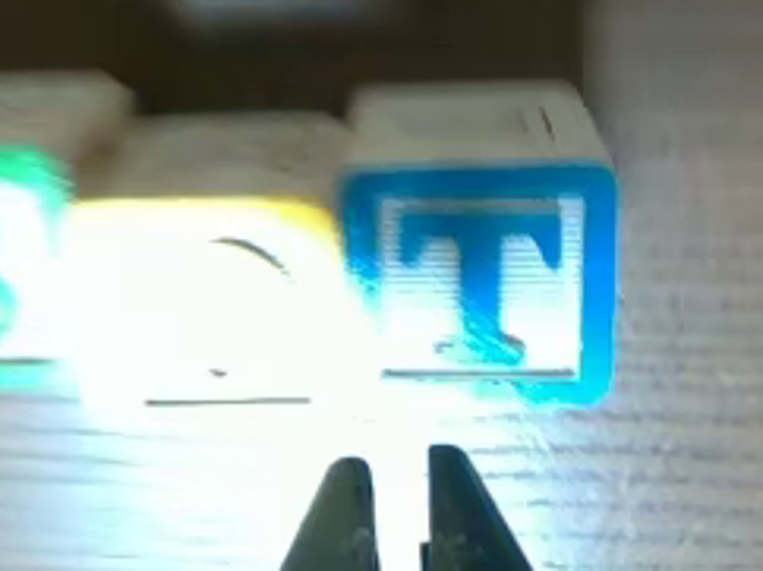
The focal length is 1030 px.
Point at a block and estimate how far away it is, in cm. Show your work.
Location: (483, 197)
Opposite edges: (348, 242), (616, 242)
Apparent span = 616 − 348 = 268 px
True span ≈ 2.8 cm
Depth = focal length × true span ÷ apparent span = 1030 × 2.8 ÷ 268 = 10.8 cm
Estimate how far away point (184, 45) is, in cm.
13.7
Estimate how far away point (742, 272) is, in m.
0.143
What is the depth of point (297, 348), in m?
0.116
